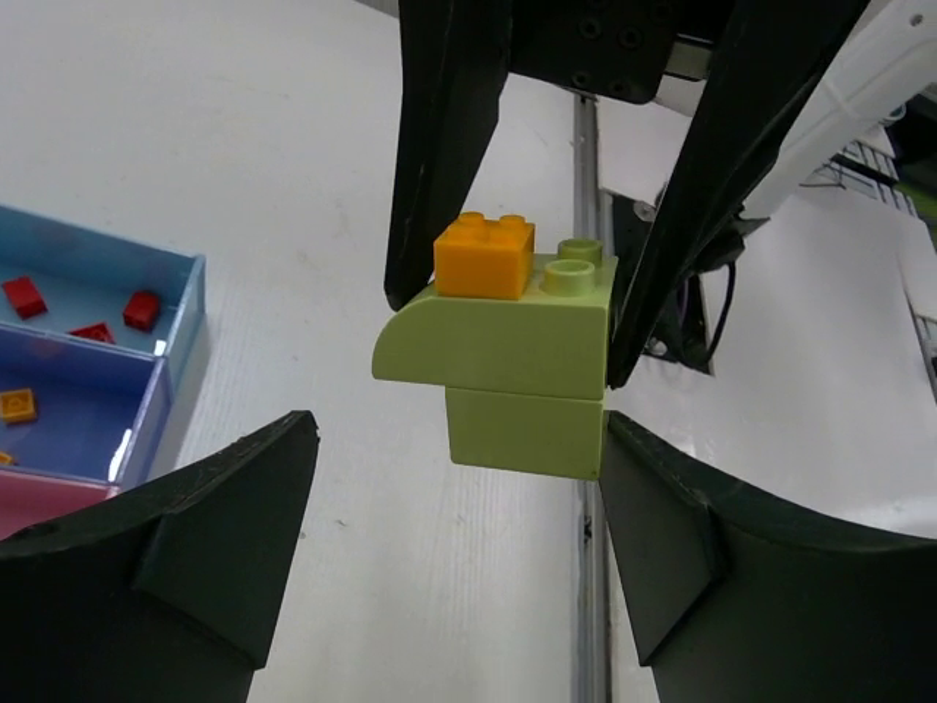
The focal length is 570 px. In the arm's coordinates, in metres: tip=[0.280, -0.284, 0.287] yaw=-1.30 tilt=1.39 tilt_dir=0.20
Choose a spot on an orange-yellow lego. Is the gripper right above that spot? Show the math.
Orange-yellow lego: at (483, 255)
Going straight down, the gripper lands at: (450, 422)
Error right in the image ≈ -0.011 m (measured parallel to the ground, though from here the point appears right of the landing spot)
Error up in the image ≈ 0.009 m
Image right, in the arm's axes = (cos(yaw), sin(yaw)) = (cos(-1.30), sin(-1.30)) = (0.267, -0.964)
Image up, in the arm's axes = (-sin(yaw), cos(yaw)) = (0.964, 0.267)
Move = error right × image right + error up × image up = -0.011 × (0.267, -0.964) + 0.009 × (0.964, 0.267) = (0.006, 0.013) m
Goal = tip + move = (0.280, -0.284) + (0.006, 0.013) = (0.286, -0.271) m
Length of the move = √(0.006² + 0.013²) = 0.014 m
Lined up (within 0.02 m)? 0.014 < 0.02, so yes
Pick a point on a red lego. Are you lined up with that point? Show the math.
Red lego: at (24, 296)
Going straight down, the gripper lands at: (450, 422)
Error right in the image ≈ -0.207 m
Error up in the image ≈ 0.151 m
Image right, in the arm's axes = (cos(yaw), sin(yaw)) = (cos(-1.30), sin(-1.30)) = (0.267, -0.964)
Image up, in the arm's axes = (-sin(yaw), cos(yaw)) = (0.964, 0.267)
Move = error right × image right + error up × image up = -0.207 × (0.267, -0.964) + 0.151 × (0.964, 0.267) = (0.090, 0.240) m
Goal = tip + move = (0.280, -0.284) + (0.090, 0.240) = (0.370, -0.044) m
Length of the move = √(0.090² + 0.240²) = 0.256 m
Lined up (within 0.02 m)? 0.256 ≥ 0.02, so no
